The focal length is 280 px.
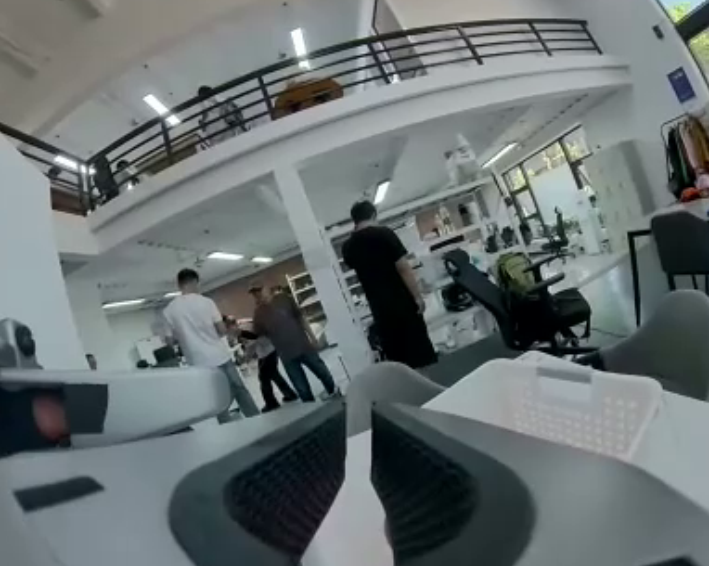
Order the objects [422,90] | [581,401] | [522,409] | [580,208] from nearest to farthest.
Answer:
[581,401] < [522,409] < [422,90] < [580,208]

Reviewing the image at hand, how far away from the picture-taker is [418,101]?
2.62 metres

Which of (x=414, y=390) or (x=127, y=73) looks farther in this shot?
(x=127, y=73)

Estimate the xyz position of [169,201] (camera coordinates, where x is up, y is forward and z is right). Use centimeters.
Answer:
(86.1, 267.0, -201.0)

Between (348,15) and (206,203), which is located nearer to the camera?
(206,203)

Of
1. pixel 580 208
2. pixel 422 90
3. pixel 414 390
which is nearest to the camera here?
pixel 414 390

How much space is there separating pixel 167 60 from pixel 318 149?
3951 mm

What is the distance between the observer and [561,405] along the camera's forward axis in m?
0.31

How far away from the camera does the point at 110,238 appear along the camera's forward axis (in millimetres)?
2704

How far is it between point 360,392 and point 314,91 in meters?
3.41

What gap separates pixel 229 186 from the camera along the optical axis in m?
2.67

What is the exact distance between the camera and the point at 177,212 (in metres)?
2.69

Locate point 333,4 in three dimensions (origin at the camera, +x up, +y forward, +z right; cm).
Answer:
(495.2, 368.9, -41.8)

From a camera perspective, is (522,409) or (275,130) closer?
(522,409)

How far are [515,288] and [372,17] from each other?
528.8 cm

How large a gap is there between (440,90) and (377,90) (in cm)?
71.0

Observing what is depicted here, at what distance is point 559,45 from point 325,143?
391.6 cm

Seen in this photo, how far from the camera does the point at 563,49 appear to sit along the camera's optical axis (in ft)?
8.88

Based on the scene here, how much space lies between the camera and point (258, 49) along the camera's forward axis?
426.0cm

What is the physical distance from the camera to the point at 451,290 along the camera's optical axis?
296.5 cm

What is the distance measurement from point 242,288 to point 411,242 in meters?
6.35

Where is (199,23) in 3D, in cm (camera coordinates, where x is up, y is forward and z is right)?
(407.7, 309.9, -251.2)

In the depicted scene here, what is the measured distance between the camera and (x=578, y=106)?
374.9 cm
